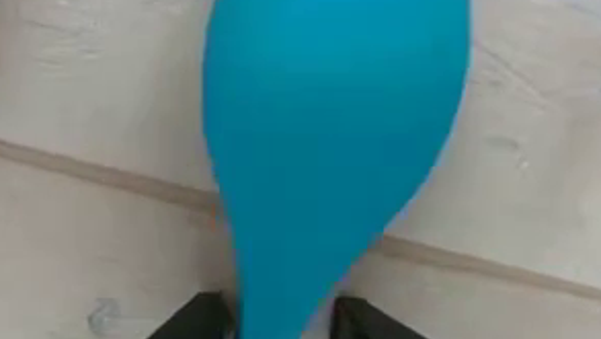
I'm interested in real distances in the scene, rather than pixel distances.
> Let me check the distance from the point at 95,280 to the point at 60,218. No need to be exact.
1 centimeter
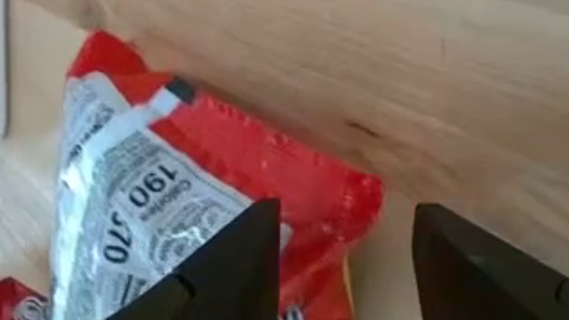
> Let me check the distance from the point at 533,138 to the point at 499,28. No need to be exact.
2 centimeters
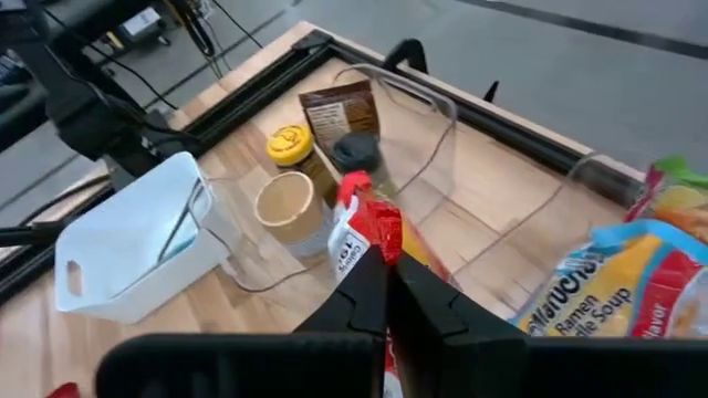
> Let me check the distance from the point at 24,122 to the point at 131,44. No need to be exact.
276 centimeters
